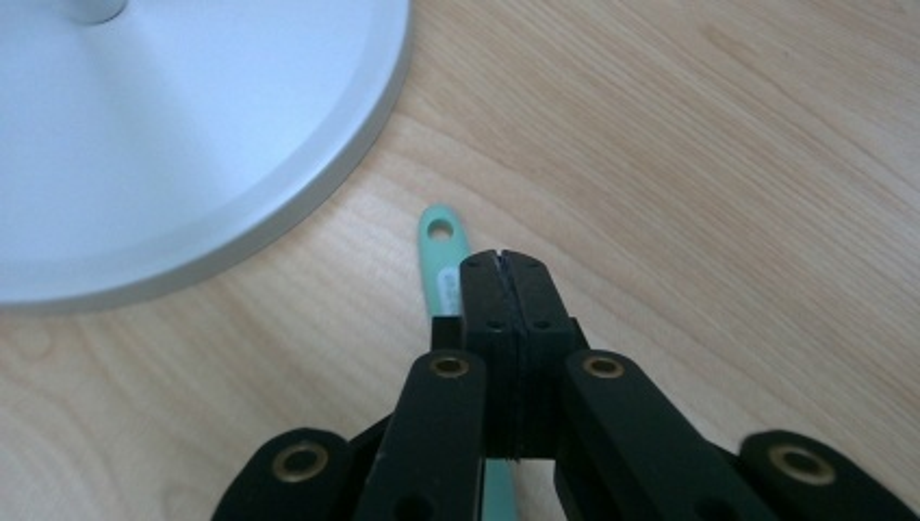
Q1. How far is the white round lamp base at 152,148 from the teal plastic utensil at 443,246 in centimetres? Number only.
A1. 9.3

